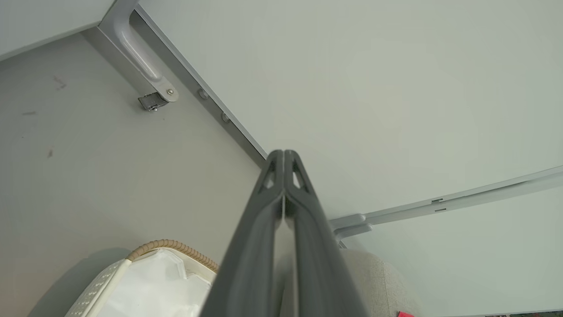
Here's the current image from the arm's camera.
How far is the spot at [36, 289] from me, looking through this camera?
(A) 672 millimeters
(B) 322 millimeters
B
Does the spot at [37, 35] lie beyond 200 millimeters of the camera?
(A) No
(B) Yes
B
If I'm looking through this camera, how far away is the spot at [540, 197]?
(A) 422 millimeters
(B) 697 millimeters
B
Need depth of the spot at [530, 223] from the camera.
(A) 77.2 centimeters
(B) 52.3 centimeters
A
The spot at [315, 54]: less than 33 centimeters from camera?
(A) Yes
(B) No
B
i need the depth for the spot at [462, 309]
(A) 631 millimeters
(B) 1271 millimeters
B
